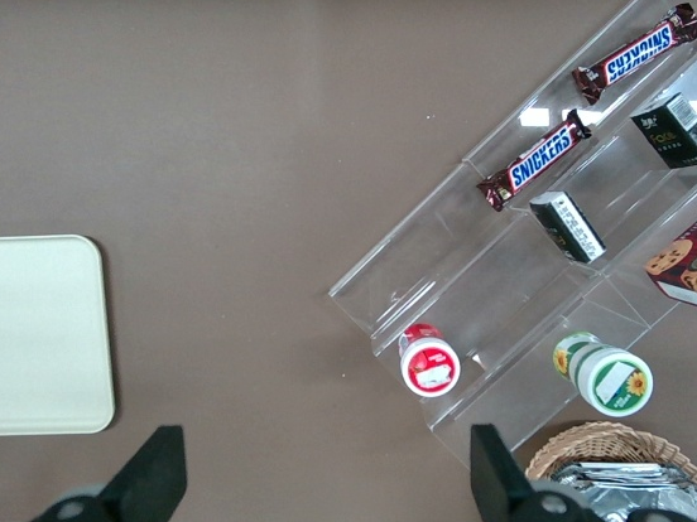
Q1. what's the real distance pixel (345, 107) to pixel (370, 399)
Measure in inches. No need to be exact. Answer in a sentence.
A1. It comes to 14 inches.

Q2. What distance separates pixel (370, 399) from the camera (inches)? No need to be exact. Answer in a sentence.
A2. I'd say 25 inches.

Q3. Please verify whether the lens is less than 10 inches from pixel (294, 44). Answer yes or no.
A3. no

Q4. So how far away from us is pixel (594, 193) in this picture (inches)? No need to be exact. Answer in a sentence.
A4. It's roughly 23 inches from the lens.

